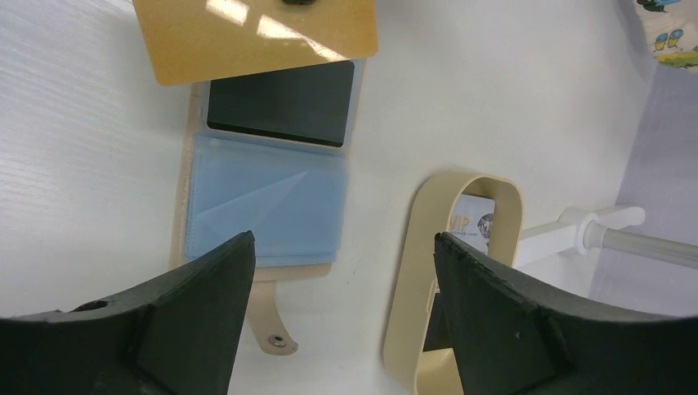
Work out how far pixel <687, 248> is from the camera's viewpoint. 0.355 m
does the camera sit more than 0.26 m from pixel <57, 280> No
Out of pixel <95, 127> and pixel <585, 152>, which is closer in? Pixel <95, 127>
